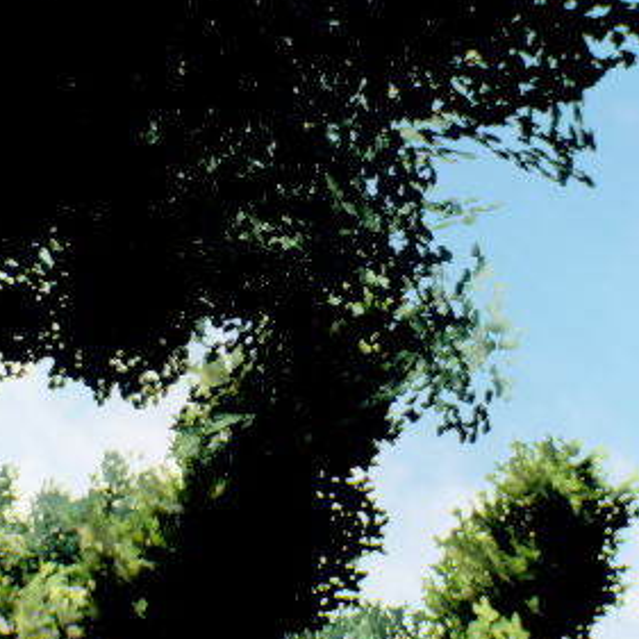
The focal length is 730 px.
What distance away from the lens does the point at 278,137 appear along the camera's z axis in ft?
34.1

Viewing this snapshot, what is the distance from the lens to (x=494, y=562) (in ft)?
99.3

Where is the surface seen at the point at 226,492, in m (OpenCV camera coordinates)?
(-2.45, 4.34, 18.64)

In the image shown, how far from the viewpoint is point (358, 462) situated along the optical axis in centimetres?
2187

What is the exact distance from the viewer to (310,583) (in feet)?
65.1

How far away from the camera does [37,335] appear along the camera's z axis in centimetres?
1651

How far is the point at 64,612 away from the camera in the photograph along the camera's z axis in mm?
15997

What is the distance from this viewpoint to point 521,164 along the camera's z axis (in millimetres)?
11867

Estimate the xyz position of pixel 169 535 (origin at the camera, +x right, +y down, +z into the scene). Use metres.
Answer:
(-3.71, 5.19, 17.79)

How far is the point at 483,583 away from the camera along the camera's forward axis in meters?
32.1

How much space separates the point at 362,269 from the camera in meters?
20.0
